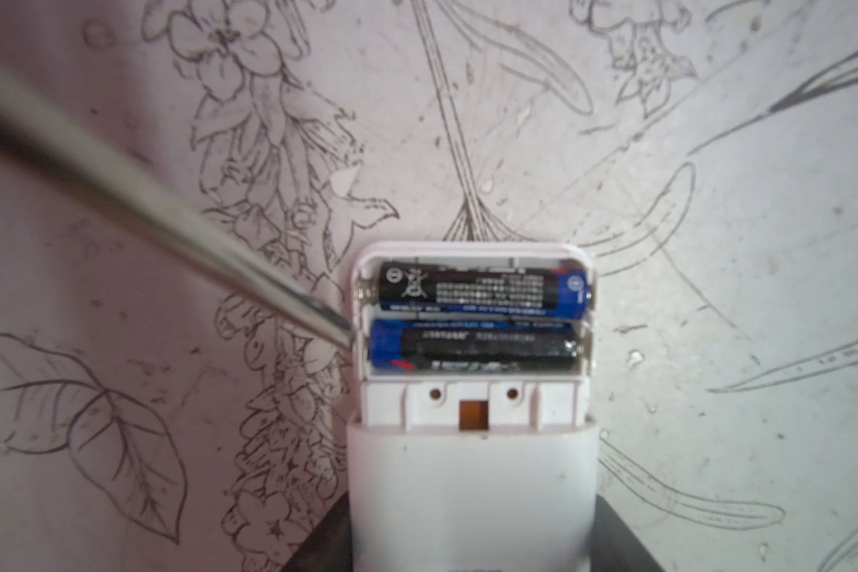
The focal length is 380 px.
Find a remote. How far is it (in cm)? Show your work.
Location: (471, 498)
Edges: (347, 443), (598, 443)
Size in pixels = 598 - 347 = 251 px
Actual size ~ 5.2 cm
Depth = focal length * actual size / size in pixels = 380 * 5.2 / 251 = 7.9 cm
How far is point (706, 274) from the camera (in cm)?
8.9
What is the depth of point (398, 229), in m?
0.087
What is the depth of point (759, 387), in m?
0.093
